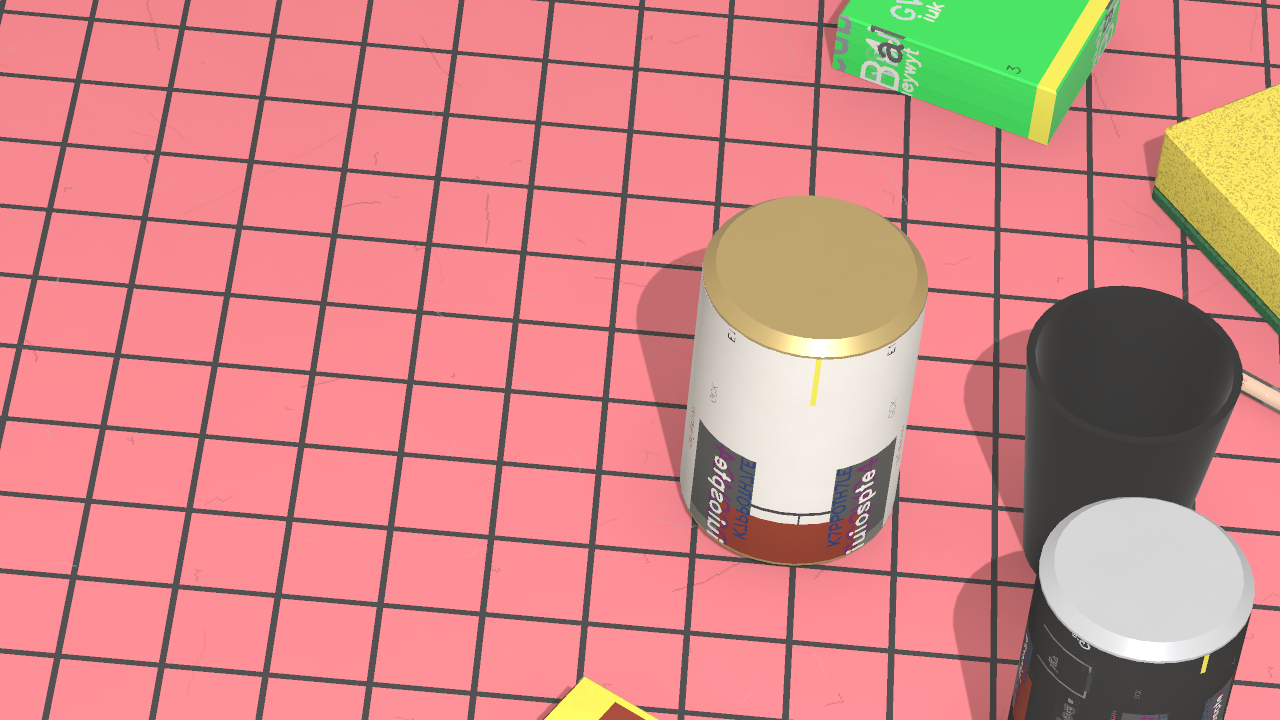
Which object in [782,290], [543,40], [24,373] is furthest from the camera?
[543,40]

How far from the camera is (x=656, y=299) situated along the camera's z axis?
1.590 metres

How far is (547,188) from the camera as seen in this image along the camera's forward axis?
1.625 meters

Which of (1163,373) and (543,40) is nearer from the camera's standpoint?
(1163,373)

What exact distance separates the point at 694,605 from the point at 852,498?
0.064m

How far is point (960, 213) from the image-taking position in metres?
1.630

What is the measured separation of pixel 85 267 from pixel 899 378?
0.311 m

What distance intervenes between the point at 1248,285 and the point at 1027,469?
0.540 ft

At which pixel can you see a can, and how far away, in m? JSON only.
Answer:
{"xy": [801, 378], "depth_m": 1.436}

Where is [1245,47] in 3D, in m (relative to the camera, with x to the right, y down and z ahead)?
(0.231, -0.119, 1.703)

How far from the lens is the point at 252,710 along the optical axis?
4.753ft

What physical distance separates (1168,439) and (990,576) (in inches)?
4.09

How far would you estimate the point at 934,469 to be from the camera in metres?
1.542

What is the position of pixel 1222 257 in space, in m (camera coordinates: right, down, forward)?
(0.211, -0.037, 1.612)

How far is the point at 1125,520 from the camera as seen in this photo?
136.7cm

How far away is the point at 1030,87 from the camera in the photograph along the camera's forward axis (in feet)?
5.386

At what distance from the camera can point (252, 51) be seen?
1.665 meters

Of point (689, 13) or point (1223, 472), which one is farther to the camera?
point (689, 13)
